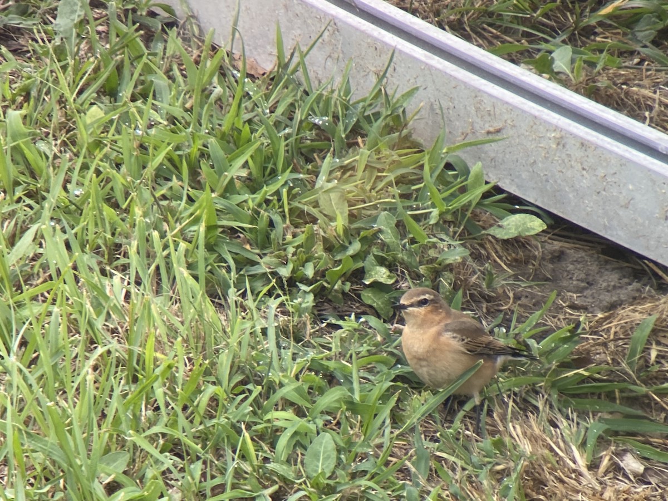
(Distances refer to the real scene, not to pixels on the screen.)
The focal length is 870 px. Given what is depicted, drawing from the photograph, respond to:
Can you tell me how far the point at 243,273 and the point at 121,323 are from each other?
0.82 metres

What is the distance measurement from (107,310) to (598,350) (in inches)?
108

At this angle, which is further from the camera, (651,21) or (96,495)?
(651,21)

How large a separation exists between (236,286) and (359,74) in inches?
74.4

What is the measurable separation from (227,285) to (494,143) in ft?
6.32

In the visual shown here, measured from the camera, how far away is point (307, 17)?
19.6 feet

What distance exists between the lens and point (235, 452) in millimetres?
4074

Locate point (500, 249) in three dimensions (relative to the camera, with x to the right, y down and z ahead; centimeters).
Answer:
(104, -1, 544)

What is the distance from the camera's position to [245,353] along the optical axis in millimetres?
4391

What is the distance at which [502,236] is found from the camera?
532 cm

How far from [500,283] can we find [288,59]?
2211mm

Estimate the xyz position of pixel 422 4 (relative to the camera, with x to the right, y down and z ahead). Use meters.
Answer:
(0.69, -1.93, 6.84)

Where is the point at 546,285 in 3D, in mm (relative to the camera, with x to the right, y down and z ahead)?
(1305, 213, 5336)

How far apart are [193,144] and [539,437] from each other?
270cm

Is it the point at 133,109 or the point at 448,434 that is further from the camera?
the point at 133,109

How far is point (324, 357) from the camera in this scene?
466cm

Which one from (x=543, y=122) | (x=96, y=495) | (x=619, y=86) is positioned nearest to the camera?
(x=96, y=495)

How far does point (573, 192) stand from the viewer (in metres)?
5.28

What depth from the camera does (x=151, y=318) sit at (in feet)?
14.2

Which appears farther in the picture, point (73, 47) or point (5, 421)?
point (73, 47)

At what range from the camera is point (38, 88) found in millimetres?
5762

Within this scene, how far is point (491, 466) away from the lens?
13.9 ft

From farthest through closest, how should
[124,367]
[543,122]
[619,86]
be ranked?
[619,86] → [543,122] → [124,367]
